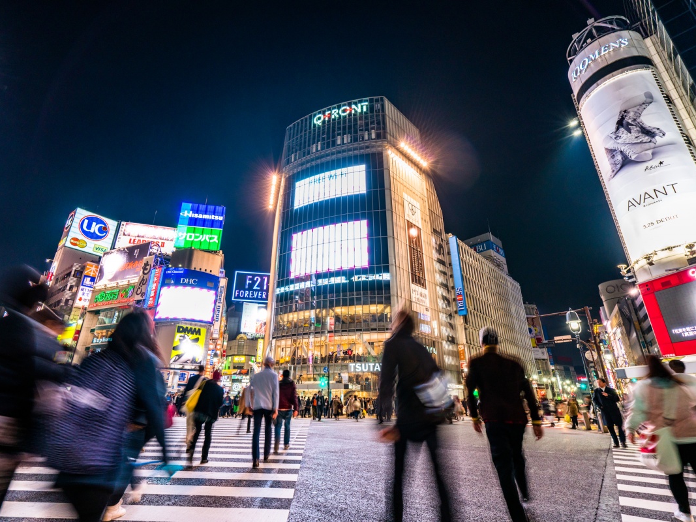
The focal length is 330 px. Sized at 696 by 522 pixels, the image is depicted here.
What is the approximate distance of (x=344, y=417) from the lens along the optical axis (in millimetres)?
34118

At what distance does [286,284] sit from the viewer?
182ft

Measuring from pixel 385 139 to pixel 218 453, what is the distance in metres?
61.0

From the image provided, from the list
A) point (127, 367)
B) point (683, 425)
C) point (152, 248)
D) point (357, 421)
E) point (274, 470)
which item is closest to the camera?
point (127, 367)

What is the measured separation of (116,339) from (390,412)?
2.37 m

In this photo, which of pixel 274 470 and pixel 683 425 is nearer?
pixel 683 425

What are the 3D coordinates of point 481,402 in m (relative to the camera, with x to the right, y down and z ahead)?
(1.45, 1.55, 3.72)

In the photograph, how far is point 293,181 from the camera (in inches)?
2493

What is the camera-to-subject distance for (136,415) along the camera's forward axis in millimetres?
2235

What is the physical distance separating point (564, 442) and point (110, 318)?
59.6 metres

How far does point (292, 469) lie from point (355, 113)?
67377 millimetres

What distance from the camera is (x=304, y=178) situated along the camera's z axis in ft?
205

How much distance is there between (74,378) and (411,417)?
257 centimetres

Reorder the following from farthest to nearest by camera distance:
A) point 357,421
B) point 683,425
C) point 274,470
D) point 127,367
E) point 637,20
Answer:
point 637,20 → point 357,421 → point 274,470 → point 683,425 → point 127,367

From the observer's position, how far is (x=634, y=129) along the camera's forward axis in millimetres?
29889

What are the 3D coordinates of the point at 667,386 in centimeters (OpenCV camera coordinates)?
(365, 143, 397)

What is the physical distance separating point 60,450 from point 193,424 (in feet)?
18.9

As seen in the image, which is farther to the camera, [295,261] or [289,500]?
[295,261]

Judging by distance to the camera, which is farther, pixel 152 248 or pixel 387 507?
pixel 152 248

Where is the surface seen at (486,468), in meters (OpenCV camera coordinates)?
(2.70, 4.07, 6.68)

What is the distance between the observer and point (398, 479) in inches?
117

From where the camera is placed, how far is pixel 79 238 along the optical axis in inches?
2611

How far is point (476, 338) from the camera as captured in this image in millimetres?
70299
